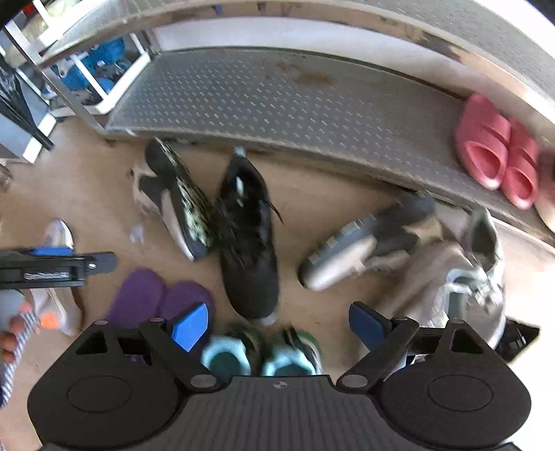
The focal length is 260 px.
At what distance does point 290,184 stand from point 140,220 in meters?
0.308

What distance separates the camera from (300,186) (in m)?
0.446

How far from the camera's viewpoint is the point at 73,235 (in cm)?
47.7

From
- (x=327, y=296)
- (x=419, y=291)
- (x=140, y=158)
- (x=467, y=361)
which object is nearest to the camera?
(x=467, y=361)

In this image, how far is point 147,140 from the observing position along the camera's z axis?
519 mm

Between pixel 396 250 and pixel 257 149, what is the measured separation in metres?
0.291

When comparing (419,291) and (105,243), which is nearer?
(419,291)

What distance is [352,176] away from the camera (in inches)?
17.27

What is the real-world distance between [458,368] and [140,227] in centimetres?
53.0

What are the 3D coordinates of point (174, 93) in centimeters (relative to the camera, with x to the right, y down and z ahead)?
(-24.9, -34.5, 48.7)

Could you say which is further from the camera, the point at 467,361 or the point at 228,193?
the point at 228,193

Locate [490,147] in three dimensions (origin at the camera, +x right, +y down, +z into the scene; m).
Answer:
(0.371, -0.168, 0.322)

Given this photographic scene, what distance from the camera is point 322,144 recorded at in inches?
16.29

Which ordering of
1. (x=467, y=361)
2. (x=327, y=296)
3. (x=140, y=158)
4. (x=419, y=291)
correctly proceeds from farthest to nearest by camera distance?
(x=140, y=158) → (x=327, y=296) → (x=419, y=291) → (x=467, y=361)

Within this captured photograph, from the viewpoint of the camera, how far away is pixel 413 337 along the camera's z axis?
76mm

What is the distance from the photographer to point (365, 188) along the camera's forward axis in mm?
433

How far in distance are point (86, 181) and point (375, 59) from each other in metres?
0.771

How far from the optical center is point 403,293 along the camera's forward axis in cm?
31.6

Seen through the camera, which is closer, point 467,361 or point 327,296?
point 467,361

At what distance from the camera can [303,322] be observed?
0.384 m

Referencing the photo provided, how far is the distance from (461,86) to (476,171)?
9.88 inches

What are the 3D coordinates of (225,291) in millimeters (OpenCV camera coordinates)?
(-94, 82, 414)

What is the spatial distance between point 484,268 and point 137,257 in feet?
1.939
